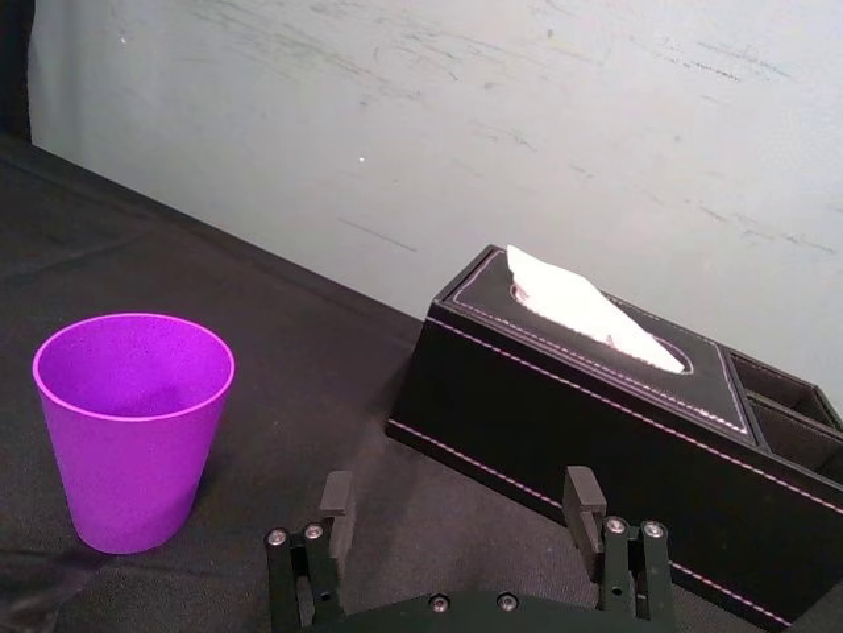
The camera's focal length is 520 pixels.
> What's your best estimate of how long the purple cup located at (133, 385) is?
~0.093 m.
